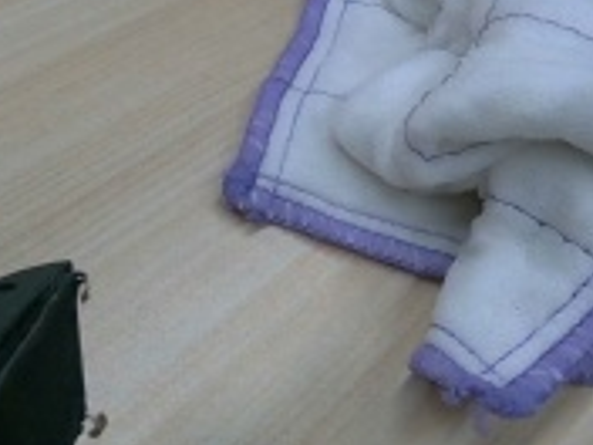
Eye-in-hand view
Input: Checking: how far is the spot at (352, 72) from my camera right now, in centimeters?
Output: 19.7 cm
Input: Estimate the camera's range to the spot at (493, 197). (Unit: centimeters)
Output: 15.7 cm
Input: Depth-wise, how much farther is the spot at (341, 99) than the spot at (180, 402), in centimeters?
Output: 5.2 cm
